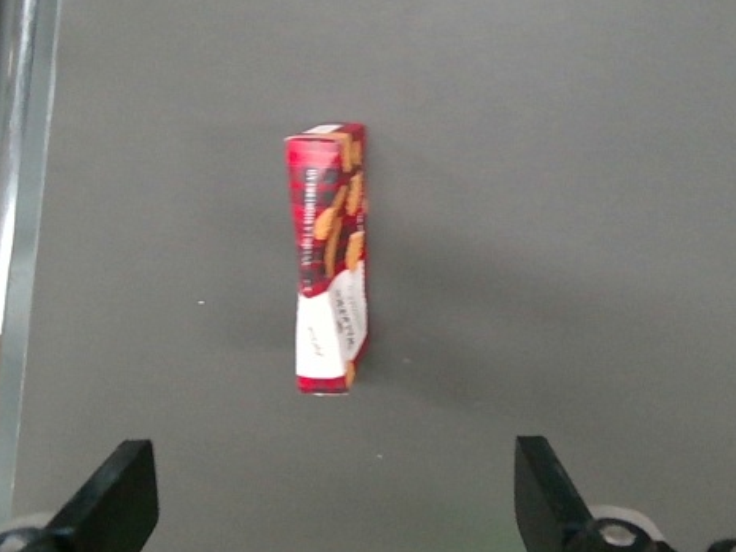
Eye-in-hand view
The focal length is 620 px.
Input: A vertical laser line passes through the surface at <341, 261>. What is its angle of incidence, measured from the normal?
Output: About 81 deg
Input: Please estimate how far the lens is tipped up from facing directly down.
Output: About 20 deg
